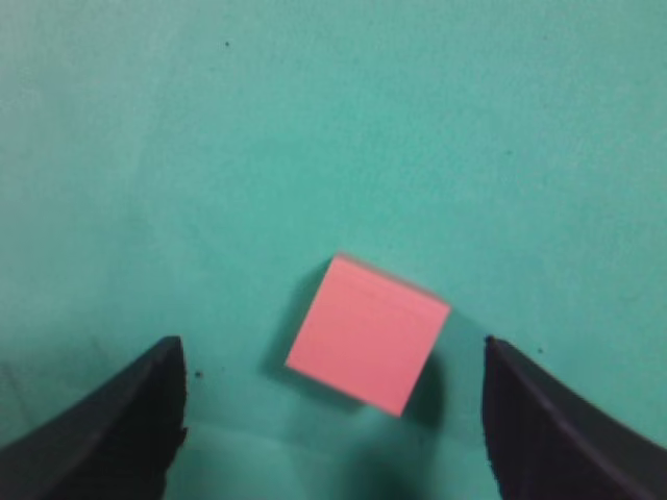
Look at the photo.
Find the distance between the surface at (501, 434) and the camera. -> 102 mm
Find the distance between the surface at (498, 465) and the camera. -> 104 mm
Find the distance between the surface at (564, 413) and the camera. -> 84 mm
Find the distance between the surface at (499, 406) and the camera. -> 103 mm
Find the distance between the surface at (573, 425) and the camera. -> 80 mm
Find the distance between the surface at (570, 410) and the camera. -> 85 mm
